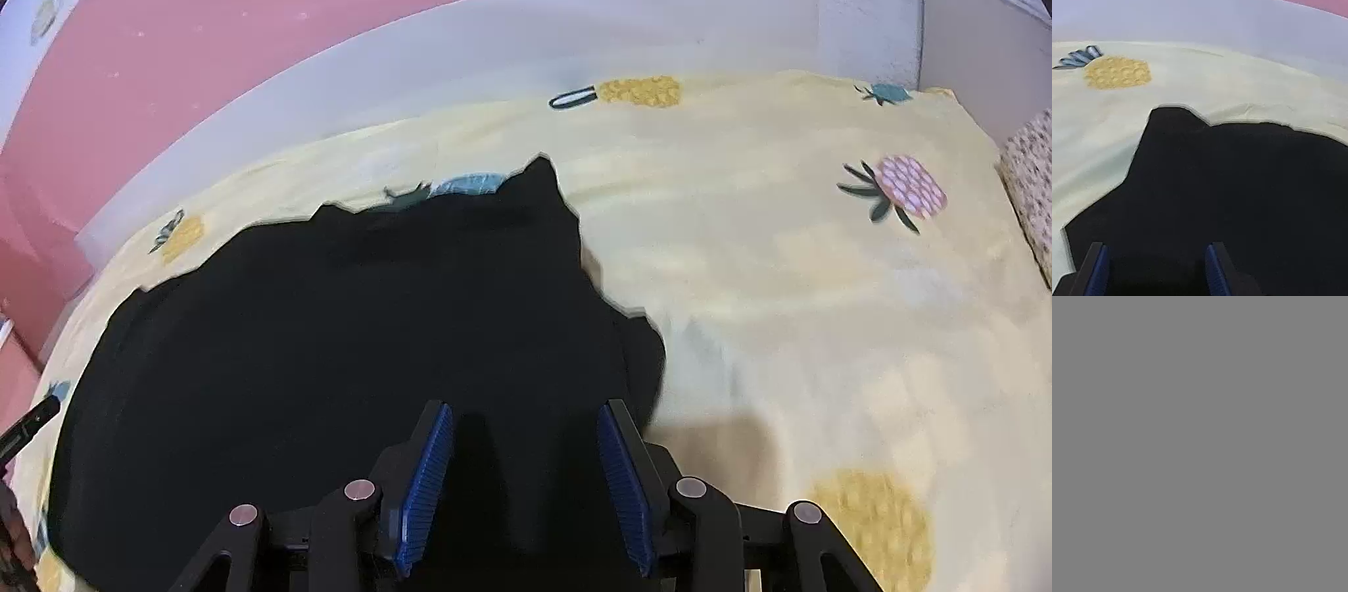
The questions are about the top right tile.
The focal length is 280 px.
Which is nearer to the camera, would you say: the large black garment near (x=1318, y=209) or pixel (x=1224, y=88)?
The large black garment near (x=1318, y=209) is in front.
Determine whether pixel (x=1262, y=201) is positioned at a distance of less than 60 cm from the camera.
yes
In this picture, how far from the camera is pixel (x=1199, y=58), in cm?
It's roughly 52.4 cm from the lens.
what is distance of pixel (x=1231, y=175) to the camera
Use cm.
About 25.4 cm from the camera.
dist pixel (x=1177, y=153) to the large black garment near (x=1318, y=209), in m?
It comes to 0.143 m.
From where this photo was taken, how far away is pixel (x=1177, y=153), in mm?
About 261 mm.
